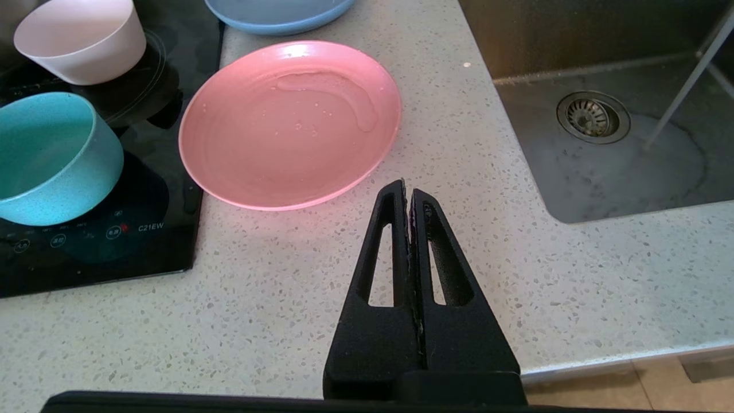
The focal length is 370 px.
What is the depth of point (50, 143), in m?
0.361
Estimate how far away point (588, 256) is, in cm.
27.3
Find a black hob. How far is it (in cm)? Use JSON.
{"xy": [86, 252], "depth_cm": 31.1}
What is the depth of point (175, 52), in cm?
44.4
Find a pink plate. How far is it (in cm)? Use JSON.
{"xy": [289, 123], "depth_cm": 37.0}
